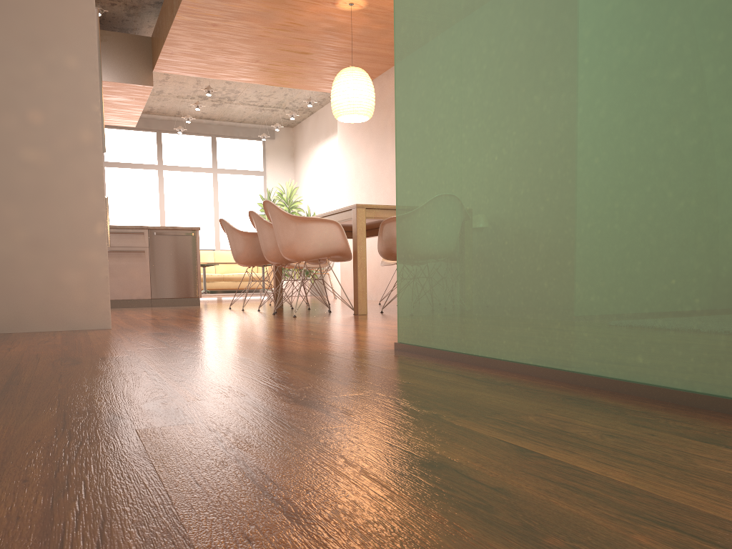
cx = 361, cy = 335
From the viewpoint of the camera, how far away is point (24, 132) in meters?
3.37

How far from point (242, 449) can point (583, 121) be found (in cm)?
105

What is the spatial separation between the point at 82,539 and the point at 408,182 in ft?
5.70

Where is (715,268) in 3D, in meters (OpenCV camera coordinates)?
(0.64, -0.12, 1.15)

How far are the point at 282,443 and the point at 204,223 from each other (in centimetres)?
1189

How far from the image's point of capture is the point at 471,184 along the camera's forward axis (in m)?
1.81

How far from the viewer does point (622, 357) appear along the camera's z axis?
1350 mm

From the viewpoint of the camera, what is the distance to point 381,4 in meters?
5.83

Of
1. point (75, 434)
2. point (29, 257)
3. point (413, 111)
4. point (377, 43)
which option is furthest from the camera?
point (377, 43)

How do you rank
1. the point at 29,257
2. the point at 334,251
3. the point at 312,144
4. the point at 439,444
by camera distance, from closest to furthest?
the point at 439,444 < the point at 29,257 < the point at 334,251 < the point at 312,144

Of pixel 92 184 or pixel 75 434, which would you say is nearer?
pixel 75 434

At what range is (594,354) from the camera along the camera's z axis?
1.42 meters

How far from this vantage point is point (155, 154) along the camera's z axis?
464 inches

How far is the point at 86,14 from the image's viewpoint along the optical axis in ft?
11.3

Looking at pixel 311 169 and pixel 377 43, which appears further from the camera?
pixel 311 169

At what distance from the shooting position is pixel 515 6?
5.26ft

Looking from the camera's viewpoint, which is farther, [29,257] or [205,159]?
[205,159]

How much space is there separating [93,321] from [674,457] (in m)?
3.35

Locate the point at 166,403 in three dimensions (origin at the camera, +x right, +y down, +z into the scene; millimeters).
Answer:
(-407, 141, 1316)

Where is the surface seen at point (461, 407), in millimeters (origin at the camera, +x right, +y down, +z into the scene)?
(195, 139, 1230)

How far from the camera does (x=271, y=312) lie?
5.42m

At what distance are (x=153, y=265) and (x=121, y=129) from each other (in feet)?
18.9

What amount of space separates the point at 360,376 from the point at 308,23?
221 inches
